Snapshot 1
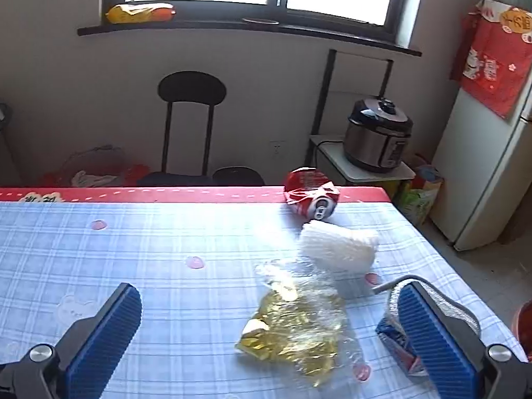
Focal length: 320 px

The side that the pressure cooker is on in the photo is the right.
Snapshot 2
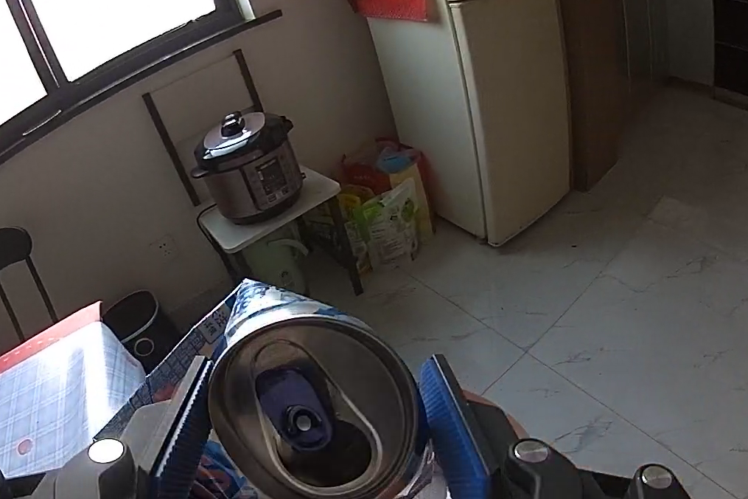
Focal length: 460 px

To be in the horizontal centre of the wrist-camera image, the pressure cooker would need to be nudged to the right.
